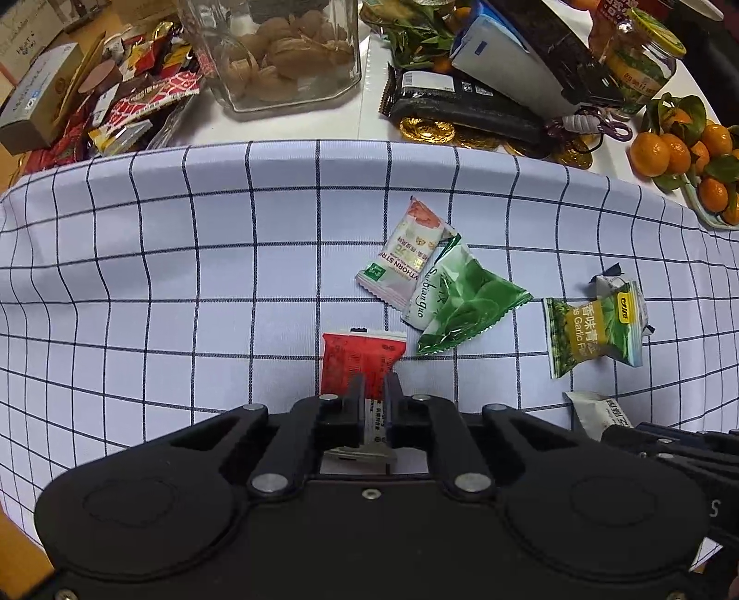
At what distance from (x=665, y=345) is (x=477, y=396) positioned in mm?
170

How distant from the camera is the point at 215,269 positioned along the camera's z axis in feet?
0.66

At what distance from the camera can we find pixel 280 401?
0.19 m

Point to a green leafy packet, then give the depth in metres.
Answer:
(460, 299), 0.174 metres

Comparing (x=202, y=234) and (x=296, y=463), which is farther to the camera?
(x=202, y=234)

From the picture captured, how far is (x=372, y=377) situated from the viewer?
0.18 metres

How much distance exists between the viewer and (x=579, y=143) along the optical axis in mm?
223

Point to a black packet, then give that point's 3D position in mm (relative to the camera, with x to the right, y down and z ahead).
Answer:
(460, 99), at (61, -142, 207)

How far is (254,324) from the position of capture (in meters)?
0.20

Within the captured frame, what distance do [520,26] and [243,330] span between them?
27.1 cm

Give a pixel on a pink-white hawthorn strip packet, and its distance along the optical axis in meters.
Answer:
(406, 255), 0.188 meters

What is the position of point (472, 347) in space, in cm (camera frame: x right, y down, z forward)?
(5.9, 2.7, 19.6)

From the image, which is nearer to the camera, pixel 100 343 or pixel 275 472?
pixel 275 472

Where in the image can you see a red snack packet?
[361, 358]

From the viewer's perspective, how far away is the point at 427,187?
195 mm

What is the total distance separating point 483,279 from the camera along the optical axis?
17.5 cm

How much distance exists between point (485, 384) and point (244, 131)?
0.25 meters

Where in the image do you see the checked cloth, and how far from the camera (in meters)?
(184, 277), 0.200 meters

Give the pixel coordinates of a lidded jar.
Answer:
(641, 69)

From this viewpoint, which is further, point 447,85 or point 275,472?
point 447,85

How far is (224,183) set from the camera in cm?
17.9

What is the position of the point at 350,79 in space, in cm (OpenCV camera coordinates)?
(-1.7, -16.8, 22.3)

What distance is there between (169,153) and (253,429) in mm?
173
